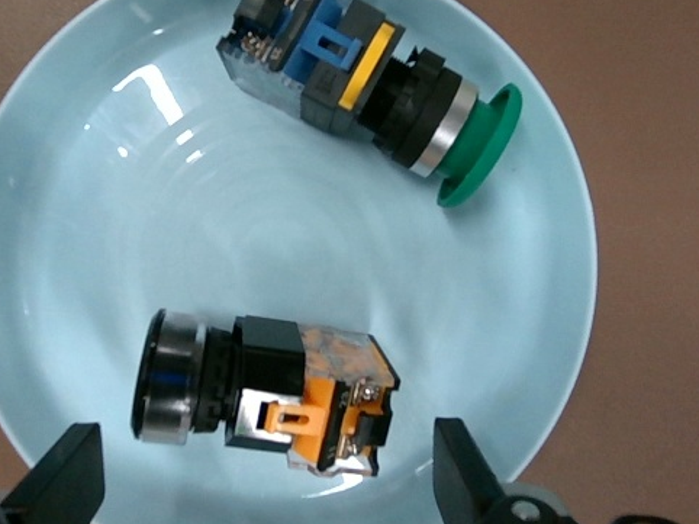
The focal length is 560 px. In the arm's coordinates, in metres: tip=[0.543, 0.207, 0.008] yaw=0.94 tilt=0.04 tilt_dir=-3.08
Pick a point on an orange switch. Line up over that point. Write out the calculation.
Orange switch: at (264, 391)
Where the gripper would land: (276, 408)
Offset right in the image: about 0.001 m
Offset up in the image: about 0.022 m
Image right, in the arm's axes = (cos(yaw), sin(yaw)) = (cos(0.94), sin(0.94)) = (0.590, 0.808)
Image up, in the arm's axes = (-sin(yaw), cos(yaw)) = (-0.808, 0.590)
Move = offset right * image right + offset up * image up = 0.001 * (0.590, 0.808) + 0.022 * (-0.808, 0.590) = (-0.017, 0.014) m
Target = tip + move = (0.543, 0.207) + (-0.017, 0.014) = (0.526, 0.221) m
Length of the move = sqrt((-0.017)^2 + 0.014^2) = 0.022 m
Already lined up (within 0.02 m)? 0.022 >= 0.02, so no
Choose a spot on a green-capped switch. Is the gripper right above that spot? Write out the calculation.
Green-capped switch: at (366, 92)
Where the gripper would land: (276, 408)
Offset right in the image: about 0.028 m
Offset up in the image: about 0.096 m
Image right, in the arm's axes = (cos(yaw), sin(yaw)) = (cos(0.94), sin(0.94)) = (0.590, 0.808)
Image up, in the arm's axes = (-sin(yaw), cos(yaw)) = (-0.808, 0.590)
Move = offset right * image right + offset up * image up = 0.028 * (0.590, 0.808) + 0.096 * (-0.808, 0.590) = (-0.061, 0.079) m
Target = tip + move = (0.543, 0.207) + (-0.061, 0.079) = (0.482, 0.286) m
Length of the move = sqrt((-0.061)^2 + 0.079^2) = 0.100 m
Lined up (within 0.02 m)? 0.100 >= 0.02, so no
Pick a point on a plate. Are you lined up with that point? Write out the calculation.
Plate: at (99, 243)
Where the gripper would land: (276, 408)
Offset right in the image: about -0.055 m
Offset up in the image: about 0.055 m
Image right, in the arm's axes = (cos(yaw), sin(yaw)) = (cos(0.94), sin(0.94)) = (0.590, 0.808)
Image up, in the arm's axes = (-sin(yaw), cos(yaw)) = (-0.808, 0.590)
Move = offset right * image right + offset up * image up = -0.055 * (0.590, 0.808) + 0.055 * (-0.808, 0.590) = (-0.077, -0.012) m
Target = tip + move = (0.543, 0.207) + (-0.077, -0.012) = (0.466, 0.195) m
Length of the move = sqrt((-0.077)^2 + (-0.012)^2) = 0.078 m
Lined up (within 0.02 m)? 0.078 >= 0.02, so no
